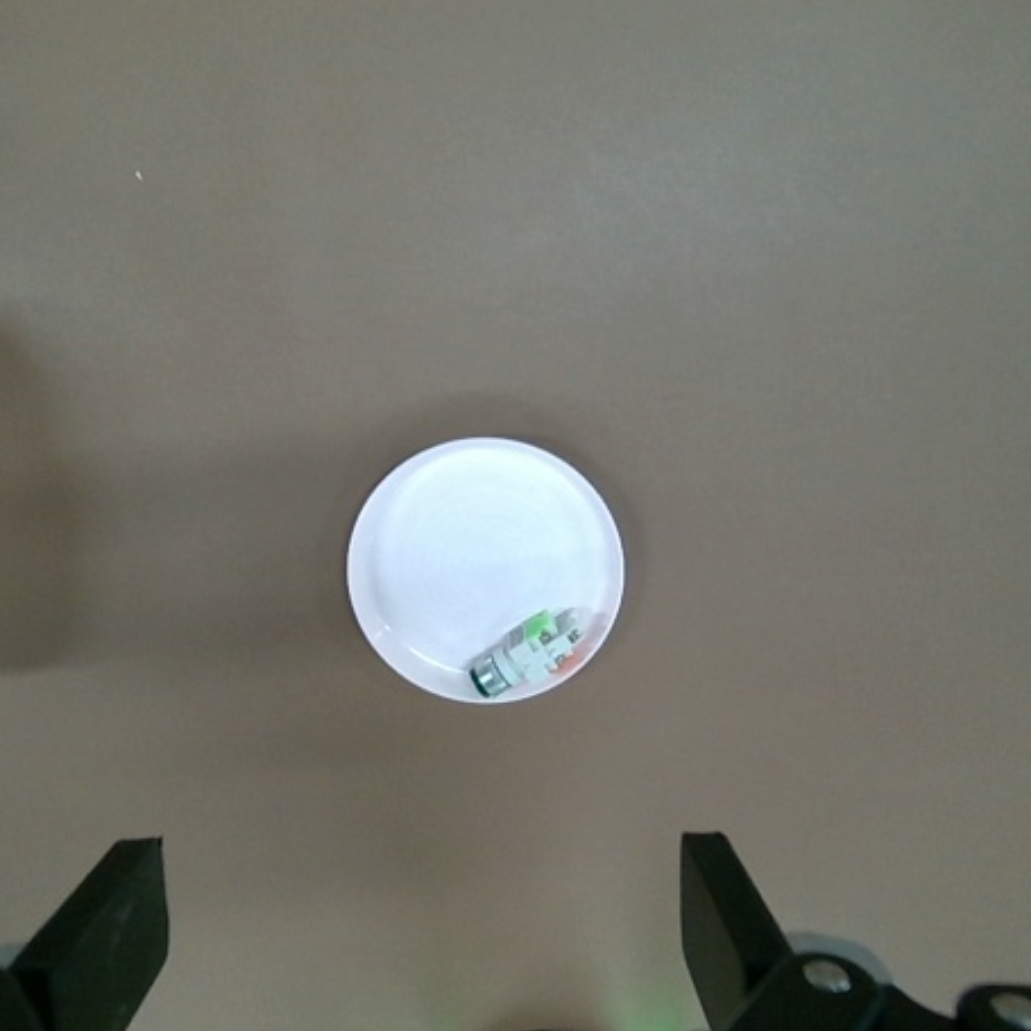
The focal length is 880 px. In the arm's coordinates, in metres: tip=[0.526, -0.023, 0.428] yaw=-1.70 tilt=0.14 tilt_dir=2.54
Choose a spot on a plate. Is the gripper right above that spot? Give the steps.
Plate: pixel (483, 535)
Going straight down, the gripper lands at: (497, 471)
Error right in the image: about -0.009 m
Error up in the image: about -0.044 m
Image right, in the arm's axes = (cos(yaw), sin(yaw)) = (cos(-1.70), sin(-1.70)) = (-0.129, -0.992)
Image up, in the arm's axes = (-sin(yaw), cos(yaw)) = (0.992, -0.129)
Move = error right * image right + error up * image up = -0.009 * (-0.129, -0.992) + (-0.044) * (0.992, -0.129) = (-0.042, 0.015) m
Target = tip + move = (0.526, -0.023) + (-0.042, 0.015) = (0.484, -0.008) m
Length of the move = sqrt((-0.042)^2 + 0.015^2) = 0.045 m
Lined up (within 0.02 m)? 0.045 >= 0.02, so no
